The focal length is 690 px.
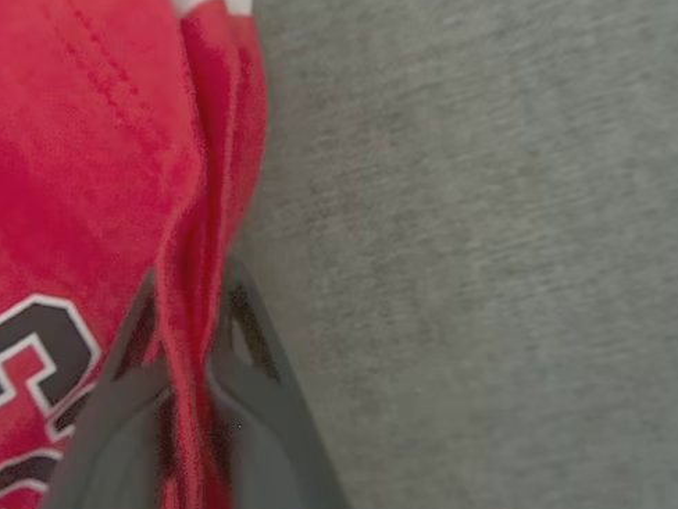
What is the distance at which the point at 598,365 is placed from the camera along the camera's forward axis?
10.6 centimetres

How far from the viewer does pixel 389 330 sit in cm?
10.5

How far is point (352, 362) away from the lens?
106 mm

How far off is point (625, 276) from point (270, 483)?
0.062m

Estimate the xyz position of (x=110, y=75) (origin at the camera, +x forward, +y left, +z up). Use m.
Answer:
(0.094, 0.033, 0.026)

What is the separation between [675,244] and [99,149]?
0.082 m

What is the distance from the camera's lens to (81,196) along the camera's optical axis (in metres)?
0.095

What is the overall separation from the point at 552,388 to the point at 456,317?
1.7 centimetres

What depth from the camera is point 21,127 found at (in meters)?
0.094

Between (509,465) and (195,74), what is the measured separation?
2.88 inches

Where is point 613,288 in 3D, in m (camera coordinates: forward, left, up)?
(0.104, -0.038, -0.005)

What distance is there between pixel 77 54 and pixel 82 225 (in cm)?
2.5

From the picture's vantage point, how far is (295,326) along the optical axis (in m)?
0.105

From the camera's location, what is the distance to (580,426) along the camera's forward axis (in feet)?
0.350

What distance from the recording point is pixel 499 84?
0.101 meters

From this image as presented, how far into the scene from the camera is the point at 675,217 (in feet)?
0.338

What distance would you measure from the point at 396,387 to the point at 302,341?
15 millimetres

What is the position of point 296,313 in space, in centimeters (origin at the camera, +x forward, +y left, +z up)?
(10.5, 0.7, -0.9)
